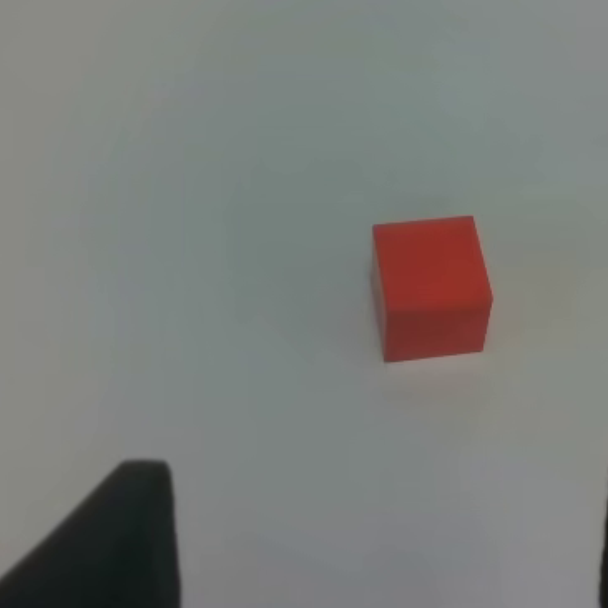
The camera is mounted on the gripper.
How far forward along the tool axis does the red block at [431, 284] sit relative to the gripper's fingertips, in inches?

9 inches

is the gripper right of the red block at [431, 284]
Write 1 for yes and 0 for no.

0

